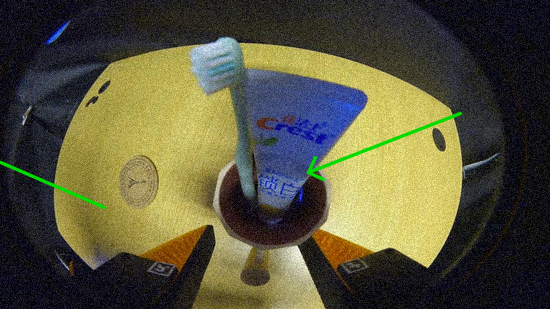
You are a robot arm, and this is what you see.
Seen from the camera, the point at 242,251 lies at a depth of 18 cm.
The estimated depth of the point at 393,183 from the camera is 21 cm.
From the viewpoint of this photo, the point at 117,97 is 24 cm away.
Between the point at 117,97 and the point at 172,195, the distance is 31 cm.
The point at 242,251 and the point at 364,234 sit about 17 cm from each other.
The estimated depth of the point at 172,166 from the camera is 20 cm.
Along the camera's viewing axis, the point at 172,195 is 19 cm out.
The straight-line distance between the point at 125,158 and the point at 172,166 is 11 cm.
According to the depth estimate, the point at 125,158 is 20 cm from the camera.
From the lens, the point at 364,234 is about 19 cm away.
